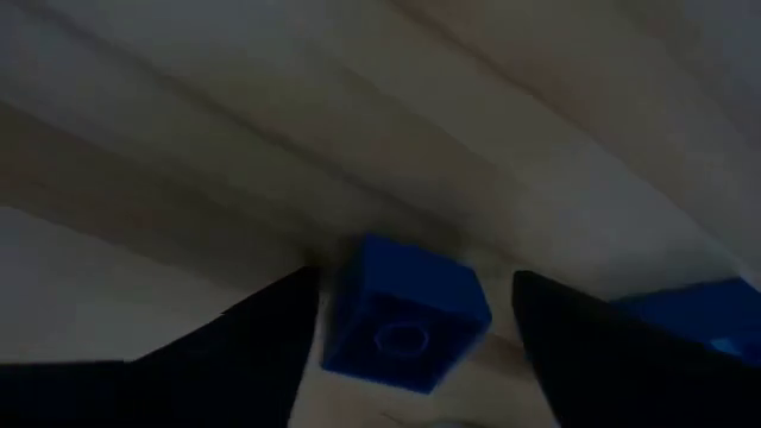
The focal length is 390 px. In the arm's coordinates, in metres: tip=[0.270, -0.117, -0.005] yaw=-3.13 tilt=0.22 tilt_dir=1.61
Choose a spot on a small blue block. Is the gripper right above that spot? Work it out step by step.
Small blue block: at (404, 312)
Going straight down, the gripper lands at: (420, 282)
Error right in the image ~ -0.005 m
Error up in the image ~ 0.007 m (as if seen from straight overhead; perspective puts the point's pixel below the landing spot)
Image right, in the arm's axes = (cos(yaw), sin(yaw)) = (cos(-3.13), sin(-3.13)) = (-1.000, -0.012)
Image up, in the arm's axes = (-sin(yaw), cos(yaw)) = (0.012, -1.000)
Move = error right * image right + error up * image up = -0.005 * (-1.000, -0.012) + 0.007 * (0.012, -1.000) = (0.005, -0.007) m
New position = tip + move = (0.270, -0.117) + (0.005, -0.007) = (0.275, -0.124) m
Length of the move = sqrt(0.005**2 + (-0.007)**2) = 0.009 m
Lined up (within 0.02 m)? 0.009 < 0.02, so yes
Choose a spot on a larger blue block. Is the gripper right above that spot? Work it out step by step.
Larger blue block: at (702, 315)
Going straight down, the gripper lands at: (420, 282)
Error right in the image ~ 0.082 m
Error up in the image ~ -0.009 m
Image right, in the arm's axes = (cos(yaw), sin(yaw)) = (cos(-3.13), sin(-3.13)) = (-1.000, -0.012)
Image up, in the arm's axes = (-sin(yaw), cos(yaw)) = (0.012, -1.000)
Move = error right * image right + error up * image up = 0.082 * (-1.000, -0.012) + (-0.009) * (0.012, -1.000) = (-0.082, 0.008) m
New position = tip + move = (0.270, -0.117) + (-0.082, 0.008) = (0.188, -0.109) m
Length of the move = sqrt((-0.082)**2 + 0.008**2) = 0.082 m
Lined up (within 0.02 m)? 0.082 >= 0.02, so no
